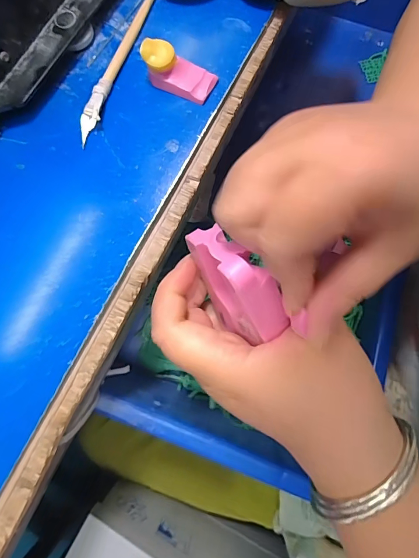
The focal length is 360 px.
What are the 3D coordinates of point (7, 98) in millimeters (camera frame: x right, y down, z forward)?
(-114, -105, 192)

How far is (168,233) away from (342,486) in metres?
0.144

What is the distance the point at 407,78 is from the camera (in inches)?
7.74

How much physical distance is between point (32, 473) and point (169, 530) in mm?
234

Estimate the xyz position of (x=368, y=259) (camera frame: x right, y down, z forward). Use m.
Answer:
(0.061, -0.010, 0.134)

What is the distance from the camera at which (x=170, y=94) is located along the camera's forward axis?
201 millimetres

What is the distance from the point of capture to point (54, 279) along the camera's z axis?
0.199 meters

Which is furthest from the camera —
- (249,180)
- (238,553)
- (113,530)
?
(238,553)

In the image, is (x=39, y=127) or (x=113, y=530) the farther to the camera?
(x=113, y=530)

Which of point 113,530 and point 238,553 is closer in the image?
point 113,530

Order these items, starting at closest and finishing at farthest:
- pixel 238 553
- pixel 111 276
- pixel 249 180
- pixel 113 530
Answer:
pixel 249 180 < pixel 111 276 < pixel 113 530 < pixel 238 553

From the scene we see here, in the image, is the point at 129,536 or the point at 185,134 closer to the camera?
the point at 185,134

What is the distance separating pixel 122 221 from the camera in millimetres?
198

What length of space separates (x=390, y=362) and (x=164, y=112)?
238 mm

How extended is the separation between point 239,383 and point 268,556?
364 mm

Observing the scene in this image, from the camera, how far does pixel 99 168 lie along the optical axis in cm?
20.1

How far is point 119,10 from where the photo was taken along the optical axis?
0.685ft

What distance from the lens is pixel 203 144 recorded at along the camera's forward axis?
202 millimetres

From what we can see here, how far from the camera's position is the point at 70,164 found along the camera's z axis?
0.666ft

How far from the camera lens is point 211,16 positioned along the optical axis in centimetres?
20.3

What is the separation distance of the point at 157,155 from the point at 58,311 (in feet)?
0.325

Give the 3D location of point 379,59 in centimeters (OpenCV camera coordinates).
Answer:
(17.6, -23.0, 32.3)

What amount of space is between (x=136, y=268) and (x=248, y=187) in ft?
0.313
